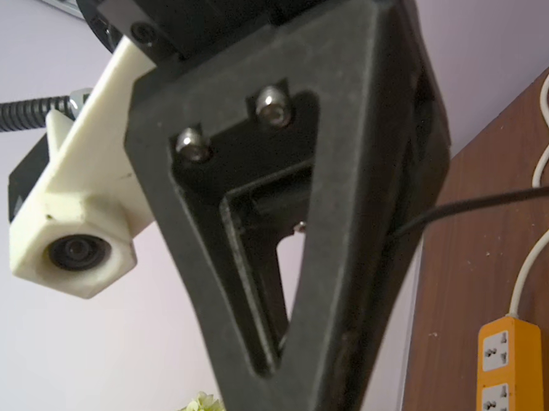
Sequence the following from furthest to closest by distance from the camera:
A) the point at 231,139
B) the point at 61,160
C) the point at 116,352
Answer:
the point at 116,352 → the point at 61,160 → the point at 231,139

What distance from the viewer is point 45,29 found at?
2.214ft

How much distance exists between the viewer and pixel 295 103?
81mm

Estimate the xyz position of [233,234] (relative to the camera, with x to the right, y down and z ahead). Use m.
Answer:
(-0.009, 0.007, 0.091)

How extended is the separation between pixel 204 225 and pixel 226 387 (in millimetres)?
31

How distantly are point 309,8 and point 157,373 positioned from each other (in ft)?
1.725

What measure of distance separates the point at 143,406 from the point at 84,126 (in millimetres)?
471

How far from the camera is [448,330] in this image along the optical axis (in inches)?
20.77

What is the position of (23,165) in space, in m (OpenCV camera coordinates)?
(-0.087, -0.012, 0.149)

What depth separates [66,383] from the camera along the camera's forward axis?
49.2 centimetres

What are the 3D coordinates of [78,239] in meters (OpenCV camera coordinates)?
(-0.063, 0.011, 0.136)

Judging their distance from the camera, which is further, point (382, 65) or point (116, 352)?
point (116, 352)

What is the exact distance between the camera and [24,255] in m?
0.129

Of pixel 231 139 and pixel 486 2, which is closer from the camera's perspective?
pixel 231 139

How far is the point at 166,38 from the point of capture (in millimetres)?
97

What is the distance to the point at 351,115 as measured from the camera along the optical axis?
71mm

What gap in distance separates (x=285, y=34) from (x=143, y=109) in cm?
3.8

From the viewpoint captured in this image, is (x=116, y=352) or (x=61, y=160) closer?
(x=61, y=160)

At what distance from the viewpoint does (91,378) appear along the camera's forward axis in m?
0.501

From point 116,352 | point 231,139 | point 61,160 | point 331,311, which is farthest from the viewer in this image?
point 116,352

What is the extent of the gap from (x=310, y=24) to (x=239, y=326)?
53mm

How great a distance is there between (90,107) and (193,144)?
0.161ft

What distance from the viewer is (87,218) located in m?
0.130
